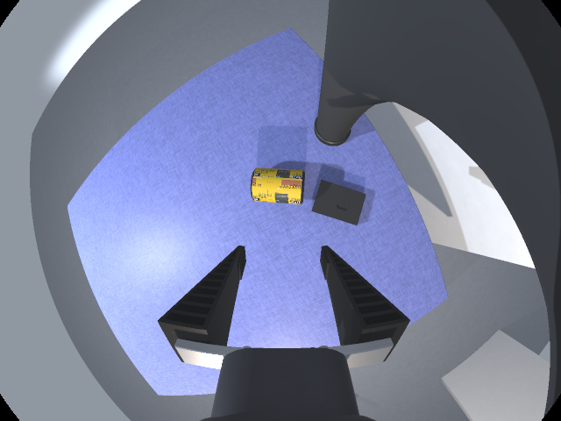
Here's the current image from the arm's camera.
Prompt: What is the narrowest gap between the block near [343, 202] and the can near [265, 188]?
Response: 0.024 m

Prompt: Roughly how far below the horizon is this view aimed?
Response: 83 degrees

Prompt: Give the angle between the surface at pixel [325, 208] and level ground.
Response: 0 degrees

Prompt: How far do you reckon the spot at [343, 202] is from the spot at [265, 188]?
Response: 0.175 m

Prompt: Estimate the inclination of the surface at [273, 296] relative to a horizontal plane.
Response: 0 degrees

